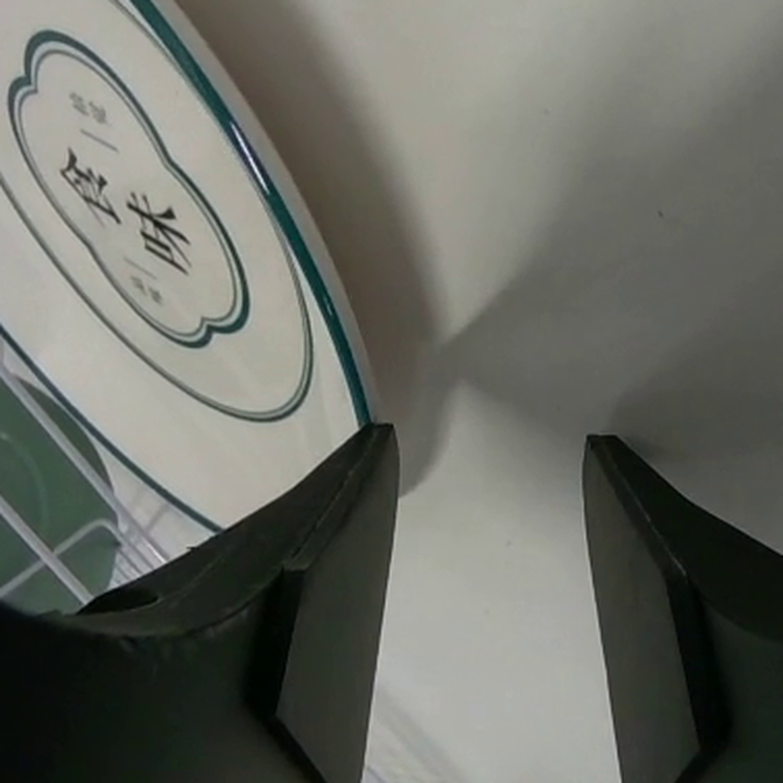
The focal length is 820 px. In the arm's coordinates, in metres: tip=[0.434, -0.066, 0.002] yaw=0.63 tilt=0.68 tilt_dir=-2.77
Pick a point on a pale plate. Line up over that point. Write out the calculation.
Pale plate: pixel (54, 125)
Spot straight below the gripper: (530, 407)
Gap right in the image ~ -0.132 m
Gap up in the image ~ 0.026 m
Image right, in the arm's axes = (cos(yaw), sin(yaw)) = (cos(0.63), sin(0.63)) = (0.808, 0.589)
Image up, in the arm's axes = (-sin(yaw), cos(yaw)) = (-0.589, 0.808)
Move = gap right * image right + gap up * image up = -0.132 * (0.808, 0.589) + 0.026 * (-0.589, 0.808) = (-0.122, -0.057) m
Goal = tip + move = (0.434, -0.066) + (-0.122, -0.057) = (0.312, -0.123) m
Length of the move = sqrt((-0.122)**2 + (-0.057)**2) = 0.135 m
Lined up before the move (within 0.02 m)? 0.135 >= 0.02, so no
